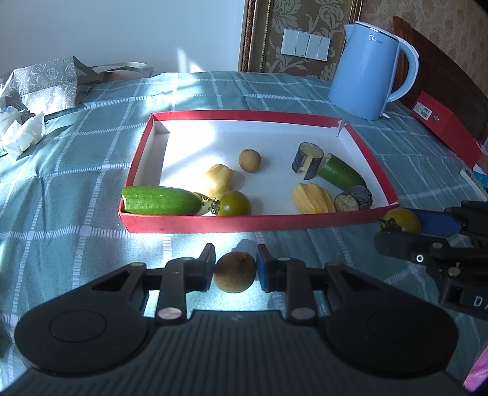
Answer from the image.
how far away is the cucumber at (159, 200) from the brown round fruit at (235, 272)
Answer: The distance is about 4.1 in.
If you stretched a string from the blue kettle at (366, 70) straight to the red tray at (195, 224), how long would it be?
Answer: About 19.6 in apart.
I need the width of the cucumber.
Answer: It's about 1.1 in across.
